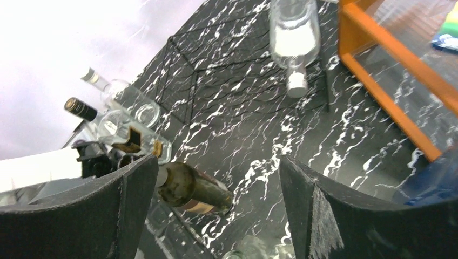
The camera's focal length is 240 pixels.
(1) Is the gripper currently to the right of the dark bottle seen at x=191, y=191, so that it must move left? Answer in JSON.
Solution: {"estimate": true}
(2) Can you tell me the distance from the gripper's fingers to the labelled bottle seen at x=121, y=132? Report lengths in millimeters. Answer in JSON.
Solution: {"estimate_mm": 408}
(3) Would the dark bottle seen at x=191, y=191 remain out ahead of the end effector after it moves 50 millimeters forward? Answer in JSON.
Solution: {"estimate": true}
